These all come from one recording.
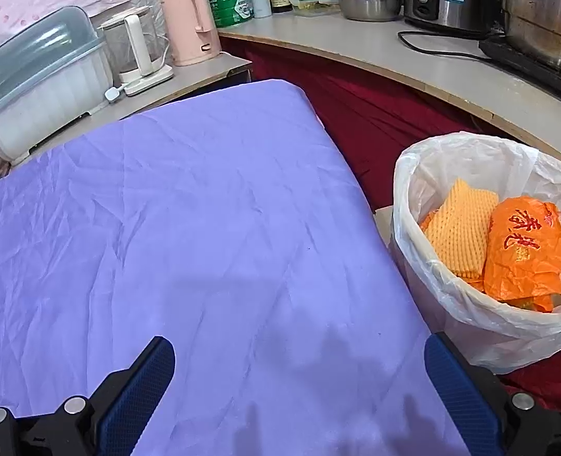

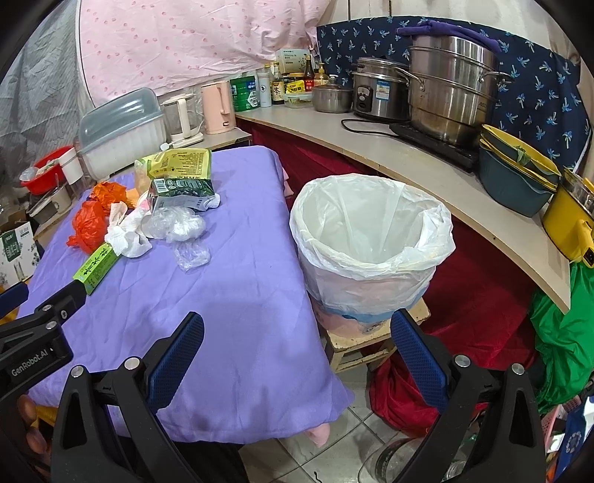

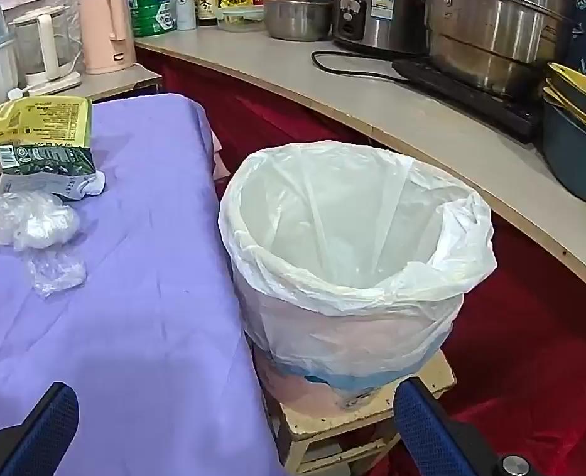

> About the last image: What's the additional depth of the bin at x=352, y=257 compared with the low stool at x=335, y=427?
2.8 inches
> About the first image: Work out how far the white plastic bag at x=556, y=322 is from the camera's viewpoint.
6.2 inches
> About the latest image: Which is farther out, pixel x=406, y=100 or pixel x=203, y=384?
Pixel x=406, y=100
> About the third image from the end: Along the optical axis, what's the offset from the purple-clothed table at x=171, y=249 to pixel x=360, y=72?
10.4 inches
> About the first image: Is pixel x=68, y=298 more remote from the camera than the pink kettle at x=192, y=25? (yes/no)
No
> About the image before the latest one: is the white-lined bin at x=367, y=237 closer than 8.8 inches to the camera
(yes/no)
No
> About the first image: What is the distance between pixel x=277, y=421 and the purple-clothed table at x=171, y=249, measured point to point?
7.3 inches
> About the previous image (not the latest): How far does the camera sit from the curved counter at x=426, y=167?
17.8 inches
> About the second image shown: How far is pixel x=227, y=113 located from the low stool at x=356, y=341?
39.0 inches
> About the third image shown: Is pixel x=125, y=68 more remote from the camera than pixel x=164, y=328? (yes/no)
Yes
